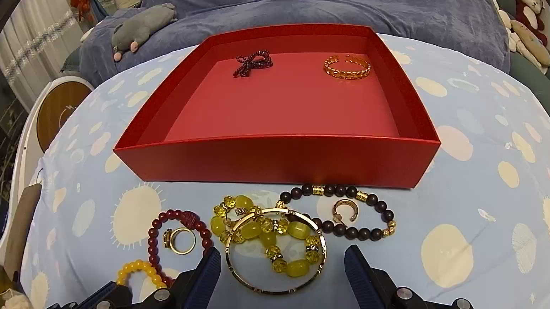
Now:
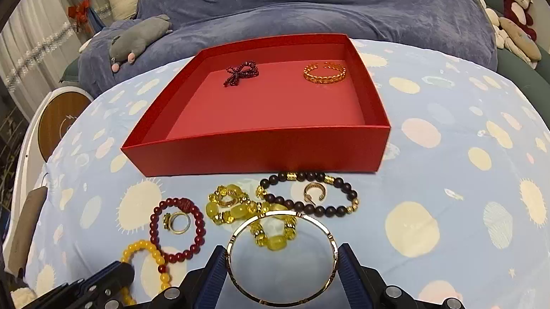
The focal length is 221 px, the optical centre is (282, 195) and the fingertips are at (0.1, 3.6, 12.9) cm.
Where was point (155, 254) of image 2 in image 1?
[155, 280]
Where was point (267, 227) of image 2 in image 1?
[288, 251]
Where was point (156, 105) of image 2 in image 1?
[155, 98]
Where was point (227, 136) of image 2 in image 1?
[237, 140]
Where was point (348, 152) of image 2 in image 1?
[386, 167]
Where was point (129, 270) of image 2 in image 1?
[126, 294]
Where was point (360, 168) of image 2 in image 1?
[397, 184]
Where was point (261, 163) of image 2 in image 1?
[279, 172]
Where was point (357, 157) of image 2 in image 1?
[396, 172]
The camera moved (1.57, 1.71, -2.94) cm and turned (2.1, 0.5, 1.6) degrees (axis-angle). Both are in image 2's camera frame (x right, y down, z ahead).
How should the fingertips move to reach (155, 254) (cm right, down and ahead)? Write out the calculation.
In image 1: (155, 280)
Lens distortion: too large to triangulate
Depth by eye ≈ 15.3 cm
Right of the camera ≈ -10.3 cm
Down from the camera ≈ 4.8 cm
From the fingertips = (right, down, depth) - fingertips = (-10.3, 4.8, 15.3) - (0.1, 3.6, 12.9) = (-10.4, 1.2, 2.4) cm
Between the fingers? no
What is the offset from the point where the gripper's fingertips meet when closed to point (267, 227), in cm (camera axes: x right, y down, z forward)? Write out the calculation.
In image 1: (288, 251)
Lens distortion: small
Corrected for the turn = (288, 251) rotated by (-2.1, -0.5, -1.6) degrees = (288, 260)
Parallax in y = 260 - 227 = 33 px
Pixels from centre = 260 - 195 = 65 px
Depth = (focal length * move down - pixels from centre * move ahead) / parallax = (221 * 1.71 - 65 * (-2.94)) / 33 = (377.91 - (-191.1)) / 33 = 569.01 / 33 = 17.2 cm
Right of the camera = (x - centre x) * depth / focal length = (267 - 282) * 17.2 / 221 = -1.2 cm
Down from the camera = (y - centre y) * depth / focal length = (227 - 195) * 17.2 / 221 = 2.5 cm
From the fingertips = (right, down, depth) - fingertips = (-1.2, 2.5, 17.2) - (0.1, 3.6, 12.9) = (-1.3, -1.1, 4.3) cm
Between the fingers? no
